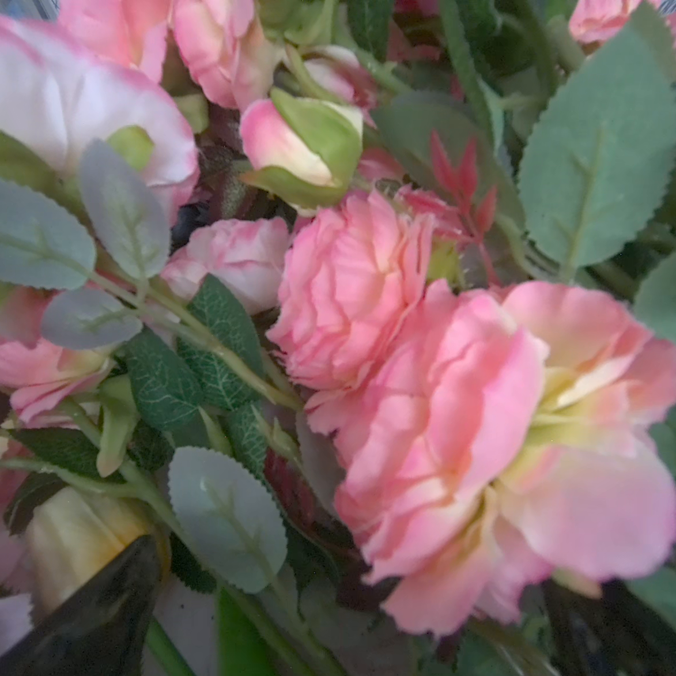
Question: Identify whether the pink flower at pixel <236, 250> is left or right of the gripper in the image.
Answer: left

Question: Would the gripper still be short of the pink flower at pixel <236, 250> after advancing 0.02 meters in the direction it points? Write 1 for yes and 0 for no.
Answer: 1

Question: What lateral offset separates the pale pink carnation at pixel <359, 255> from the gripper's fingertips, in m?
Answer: 0.002 right

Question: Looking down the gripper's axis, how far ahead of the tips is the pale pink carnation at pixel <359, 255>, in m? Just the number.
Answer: 0.026

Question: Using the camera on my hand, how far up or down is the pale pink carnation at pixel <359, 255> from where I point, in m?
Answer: 0.063 up

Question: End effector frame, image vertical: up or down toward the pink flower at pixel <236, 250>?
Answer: up

